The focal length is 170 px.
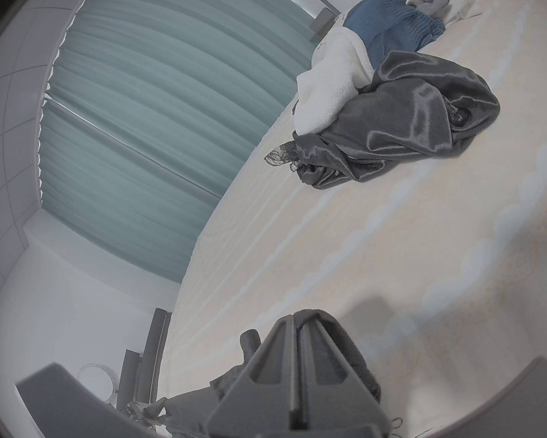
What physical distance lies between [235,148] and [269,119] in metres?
0.367

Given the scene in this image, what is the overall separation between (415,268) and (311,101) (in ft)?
0.694

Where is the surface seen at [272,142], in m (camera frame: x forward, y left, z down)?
(0.679, 0.006, -0.309)

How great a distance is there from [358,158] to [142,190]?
2024 millimetres

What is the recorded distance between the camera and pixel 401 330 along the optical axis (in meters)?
0.074

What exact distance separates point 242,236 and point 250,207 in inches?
3.86

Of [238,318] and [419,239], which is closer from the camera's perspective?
[419,239]

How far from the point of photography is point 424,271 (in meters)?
0.079

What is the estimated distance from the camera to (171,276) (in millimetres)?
2325

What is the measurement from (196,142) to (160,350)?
230.9cm

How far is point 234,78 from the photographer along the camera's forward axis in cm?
112.0

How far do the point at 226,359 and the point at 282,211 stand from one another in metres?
0.252

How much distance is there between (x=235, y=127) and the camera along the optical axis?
1.333 metres

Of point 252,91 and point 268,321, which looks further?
point 252,91

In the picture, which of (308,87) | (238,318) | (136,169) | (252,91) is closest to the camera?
(308,87)

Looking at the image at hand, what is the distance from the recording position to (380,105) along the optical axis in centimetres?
12.5

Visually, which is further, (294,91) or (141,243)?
(141,243)

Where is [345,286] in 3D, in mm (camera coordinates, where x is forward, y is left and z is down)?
(124, -56, 53)

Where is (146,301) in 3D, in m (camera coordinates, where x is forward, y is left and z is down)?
(1.908, 1.703, 1.050)

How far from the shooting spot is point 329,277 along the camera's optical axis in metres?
0.142

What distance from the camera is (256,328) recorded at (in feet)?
0.641

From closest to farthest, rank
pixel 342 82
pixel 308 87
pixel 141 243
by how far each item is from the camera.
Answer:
pixel 342 82, pixel 308 87, pixel 141 243

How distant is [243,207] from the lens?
544mm
